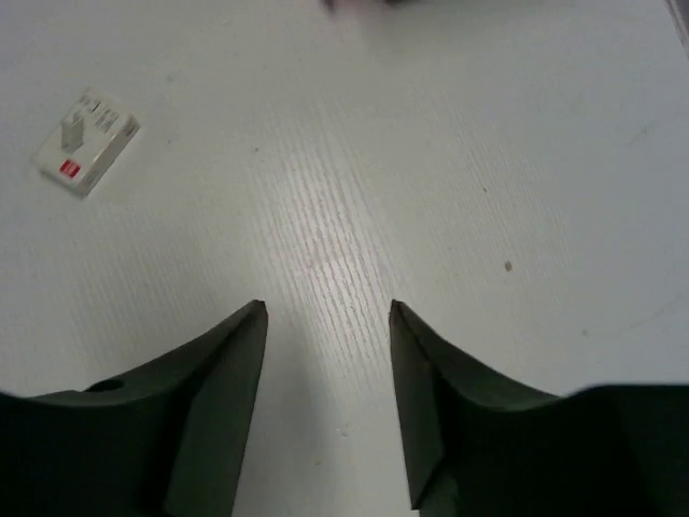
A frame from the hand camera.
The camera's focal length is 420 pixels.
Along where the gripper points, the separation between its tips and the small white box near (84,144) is 12.3 centimetres.
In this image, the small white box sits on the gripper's left.
